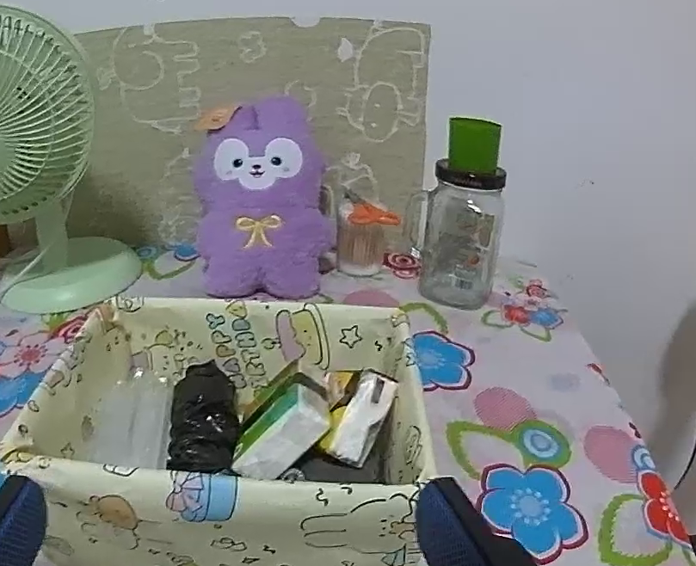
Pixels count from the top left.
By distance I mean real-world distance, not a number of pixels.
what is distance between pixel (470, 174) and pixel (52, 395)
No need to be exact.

40 cm

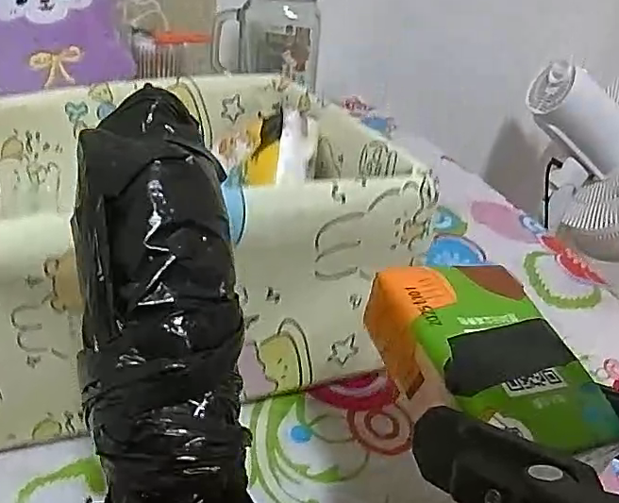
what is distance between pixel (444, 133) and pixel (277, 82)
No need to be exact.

55 cm

